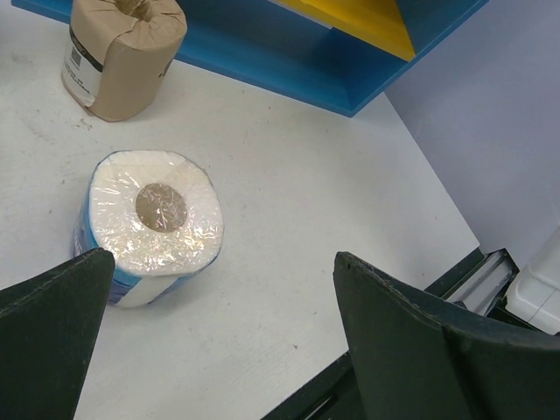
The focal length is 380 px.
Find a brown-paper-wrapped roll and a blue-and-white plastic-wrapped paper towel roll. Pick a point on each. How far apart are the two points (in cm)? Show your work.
Brown-paper-wrapped roll: at (126, 32), depth ~ 33.5 cm
Blue-and-white plastic-wrapped paper towel roll: at (150, 216), depth ~ 27.4 cm
Offset in the image plane ~ 16.7 cm
Depth offset = 33.5 - 27.4 = 6.1 cm
Straight-line distance = sqrt(offset in the image plane**2 + depth offset**2) = sqrt(16.7**2 + 6.1**2) = 17.8 cm
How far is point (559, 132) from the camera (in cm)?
59.2
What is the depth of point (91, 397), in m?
0.31
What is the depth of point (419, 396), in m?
0.08
